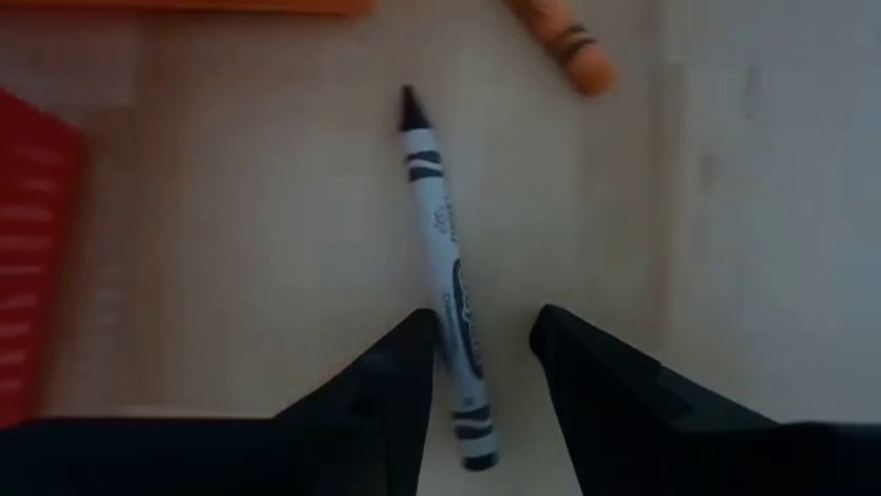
Find: distance between gripper tips and the paper-wrapped orange crayon. (in cm) Answer in JSON.

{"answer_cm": 6.6}

